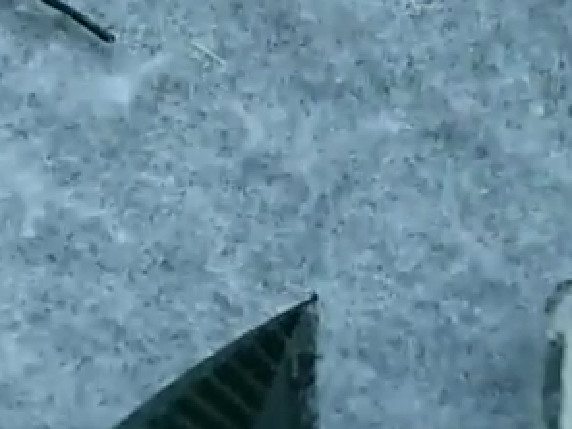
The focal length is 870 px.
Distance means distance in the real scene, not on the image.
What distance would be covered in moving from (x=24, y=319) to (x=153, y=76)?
44 millimetres

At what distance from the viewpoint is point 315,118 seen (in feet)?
0.444

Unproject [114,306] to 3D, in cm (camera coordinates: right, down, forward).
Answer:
(-2.7, 1.5, 14.1)

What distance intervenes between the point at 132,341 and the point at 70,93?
0.134ft

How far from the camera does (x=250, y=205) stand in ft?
0.450

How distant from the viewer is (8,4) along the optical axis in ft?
0.474

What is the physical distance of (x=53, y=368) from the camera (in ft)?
0.466

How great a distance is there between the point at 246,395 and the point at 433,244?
39mm

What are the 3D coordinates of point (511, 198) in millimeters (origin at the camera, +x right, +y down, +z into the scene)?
(34, -2, 130)

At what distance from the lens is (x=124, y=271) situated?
140 mm

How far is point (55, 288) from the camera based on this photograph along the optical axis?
142mm

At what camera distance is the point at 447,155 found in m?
0.132

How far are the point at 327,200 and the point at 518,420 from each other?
4.4 centimetres

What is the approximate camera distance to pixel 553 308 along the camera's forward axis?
0.412ft

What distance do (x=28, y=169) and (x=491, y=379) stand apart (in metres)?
0.080

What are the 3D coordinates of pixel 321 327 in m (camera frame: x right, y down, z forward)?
(0.006, 0.017, 0.135)

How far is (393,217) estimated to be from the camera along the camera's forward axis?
13.3 cm
